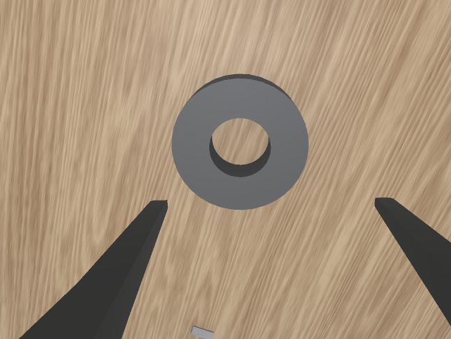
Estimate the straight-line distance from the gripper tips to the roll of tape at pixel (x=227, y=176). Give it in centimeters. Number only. 5.6
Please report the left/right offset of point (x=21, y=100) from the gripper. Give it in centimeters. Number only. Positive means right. -13.3
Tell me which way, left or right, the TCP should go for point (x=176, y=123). left
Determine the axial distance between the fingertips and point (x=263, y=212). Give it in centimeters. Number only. 7.1
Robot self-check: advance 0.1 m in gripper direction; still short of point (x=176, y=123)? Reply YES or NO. NO
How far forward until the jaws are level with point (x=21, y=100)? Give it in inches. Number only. 2.8
